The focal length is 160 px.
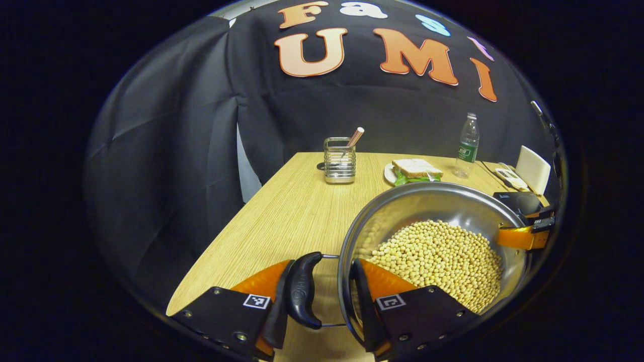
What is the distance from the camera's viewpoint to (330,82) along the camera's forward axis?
54.3 centimetres

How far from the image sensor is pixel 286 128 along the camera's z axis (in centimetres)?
72.7

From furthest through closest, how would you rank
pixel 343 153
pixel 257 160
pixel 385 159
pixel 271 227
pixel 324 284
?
1. pixel 257 160
2. pixel 385 159
3. pixel 343 153
4. pixel 271 227
5. pixel 324 284

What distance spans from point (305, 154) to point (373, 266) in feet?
1.844

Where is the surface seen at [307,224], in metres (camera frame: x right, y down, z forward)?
(-0.025, 0.079, 0.262)

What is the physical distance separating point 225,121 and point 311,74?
44.1cm

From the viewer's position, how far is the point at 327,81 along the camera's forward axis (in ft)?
1.777

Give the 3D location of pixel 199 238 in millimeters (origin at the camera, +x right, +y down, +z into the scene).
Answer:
(-534, 273, 517)

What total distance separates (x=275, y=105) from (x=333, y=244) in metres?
0.716

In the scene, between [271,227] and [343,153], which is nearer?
[271,227]

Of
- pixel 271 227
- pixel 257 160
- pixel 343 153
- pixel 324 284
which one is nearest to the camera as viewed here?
pixel 324 284

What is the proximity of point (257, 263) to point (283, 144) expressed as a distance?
2.303ft

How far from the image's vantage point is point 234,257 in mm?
196

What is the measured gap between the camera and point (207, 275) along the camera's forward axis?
153 mm

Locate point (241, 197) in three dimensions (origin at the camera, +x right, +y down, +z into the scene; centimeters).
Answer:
(-38.3, 7.4, 70.1)

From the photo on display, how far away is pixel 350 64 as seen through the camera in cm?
46.8

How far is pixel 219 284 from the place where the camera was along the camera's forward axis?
0.143 metres

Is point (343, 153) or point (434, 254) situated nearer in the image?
point (434, 254)

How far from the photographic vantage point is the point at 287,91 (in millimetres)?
602

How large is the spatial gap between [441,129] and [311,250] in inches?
27.00

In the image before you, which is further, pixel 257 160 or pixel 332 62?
pixel 257 160

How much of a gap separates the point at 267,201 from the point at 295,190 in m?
0.072

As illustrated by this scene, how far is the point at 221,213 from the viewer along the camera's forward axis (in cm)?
60.5
